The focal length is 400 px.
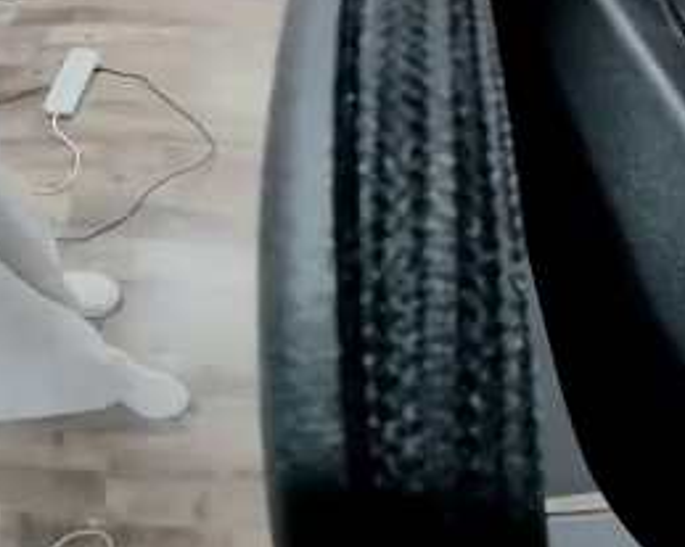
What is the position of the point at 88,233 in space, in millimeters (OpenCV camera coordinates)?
(-662, -122, 1031)

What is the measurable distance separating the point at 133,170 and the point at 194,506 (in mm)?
876

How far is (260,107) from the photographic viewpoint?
4.054 feet

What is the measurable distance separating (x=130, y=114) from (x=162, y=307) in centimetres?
60.2

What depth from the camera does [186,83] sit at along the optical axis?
4.045 feet

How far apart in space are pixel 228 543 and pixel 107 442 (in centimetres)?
36.8

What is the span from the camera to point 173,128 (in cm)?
117.0

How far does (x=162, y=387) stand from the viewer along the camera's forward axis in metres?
0.904

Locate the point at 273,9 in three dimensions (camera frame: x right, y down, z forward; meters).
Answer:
(-0.277, -0.946, 1.399)

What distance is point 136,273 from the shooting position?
1.013m

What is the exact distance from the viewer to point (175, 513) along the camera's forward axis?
822 millimetres

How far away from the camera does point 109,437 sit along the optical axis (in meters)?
0.868

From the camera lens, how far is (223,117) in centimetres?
120.4

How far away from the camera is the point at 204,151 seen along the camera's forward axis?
1157 mm

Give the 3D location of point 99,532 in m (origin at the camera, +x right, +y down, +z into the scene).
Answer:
(-0.604, 0.557, 0.782)
